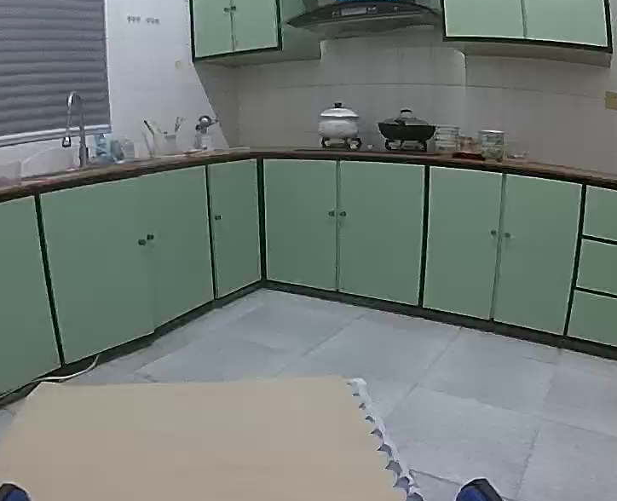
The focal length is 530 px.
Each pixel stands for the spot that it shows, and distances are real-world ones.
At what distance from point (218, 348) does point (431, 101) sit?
1.740m

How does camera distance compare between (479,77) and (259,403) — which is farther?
(479,77)

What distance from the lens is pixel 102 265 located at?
194.8cm

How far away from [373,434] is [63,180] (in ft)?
5.070

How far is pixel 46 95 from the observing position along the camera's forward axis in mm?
2155

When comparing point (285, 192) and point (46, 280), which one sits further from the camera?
point (285, 192)

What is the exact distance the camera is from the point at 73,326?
1847 mm

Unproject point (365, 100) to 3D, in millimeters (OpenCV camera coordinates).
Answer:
(338, -869, 2934)

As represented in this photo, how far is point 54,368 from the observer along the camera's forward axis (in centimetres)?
178.5

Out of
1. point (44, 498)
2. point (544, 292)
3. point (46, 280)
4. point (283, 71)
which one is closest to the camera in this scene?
point (44, 498)

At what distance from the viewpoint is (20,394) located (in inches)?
64.99

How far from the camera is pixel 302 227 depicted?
2.735 meters

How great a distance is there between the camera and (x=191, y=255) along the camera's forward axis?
2397mm

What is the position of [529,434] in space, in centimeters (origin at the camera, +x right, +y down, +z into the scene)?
(73.1, 56.2, 150.5)

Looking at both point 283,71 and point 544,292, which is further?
point 283,71

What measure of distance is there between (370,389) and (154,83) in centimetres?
202.5

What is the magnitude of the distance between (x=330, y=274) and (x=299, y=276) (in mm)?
190

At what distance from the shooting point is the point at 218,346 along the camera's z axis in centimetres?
217.4

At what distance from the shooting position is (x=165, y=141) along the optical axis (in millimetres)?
2848

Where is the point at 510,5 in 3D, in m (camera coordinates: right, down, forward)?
(0.924, -1.123, 2.047)

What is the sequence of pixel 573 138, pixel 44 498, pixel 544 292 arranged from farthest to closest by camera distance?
pixel 573 138, pixel 544 292, pixel 44 498

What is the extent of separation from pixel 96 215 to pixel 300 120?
1.619 metres

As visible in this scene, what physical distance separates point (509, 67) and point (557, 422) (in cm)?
180.0
